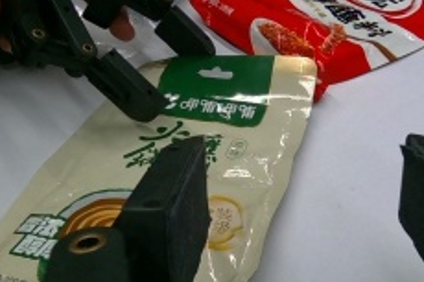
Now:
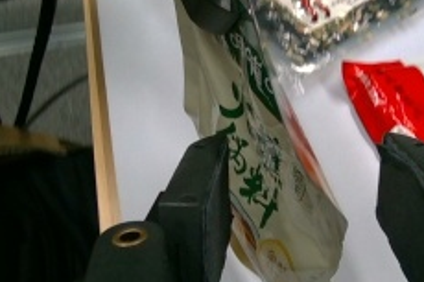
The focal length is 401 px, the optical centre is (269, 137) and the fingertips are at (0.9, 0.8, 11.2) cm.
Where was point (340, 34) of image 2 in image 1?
out of view
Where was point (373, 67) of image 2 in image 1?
out of view
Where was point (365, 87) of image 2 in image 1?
[215, 5]
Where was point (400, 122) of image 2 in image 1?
[255, 17]
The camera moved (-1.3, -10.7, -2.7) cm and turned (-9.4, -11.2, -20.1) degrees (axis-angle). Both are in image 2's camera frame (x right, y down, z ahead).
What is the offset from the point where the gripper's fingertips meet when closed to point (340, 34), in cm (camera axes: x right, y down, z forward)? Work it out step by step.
In image 1: out of view, so can't triangulate
Depth by eye ~ 34.9 cm
Right of the camera ~ 6.1 cm
Down from the camera ~ -9.1 cm
From the fingertips = (right, down, depth) - fingertips = (6.1, -9.1, 34.9) - (0.9, 0.8, 11.2) = (5.2, -9.9, 23.7) cm
Between the fingers? no
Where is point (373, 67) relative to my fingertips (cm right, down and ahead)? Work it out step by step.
In image 1: out of view, so can't triangulate
Depth by eye ~ 32.4 cm
Right of the camera = (x - centre x) * depth / focal length = (373 - 269) * 32.4 / 401 = 8.4 cm
Down from the camera = (y - centre y) * depth / focal length = (67 - 137) * 32.4 / 401 = -5.7 cm
From the fingertips = (right, down, depth) - fingertips = (8.4, -5.7, 32.4) - (0.9, 0.8, 11.2) = (7.5, -6.5, 21.2) cm
Between the fingers? no
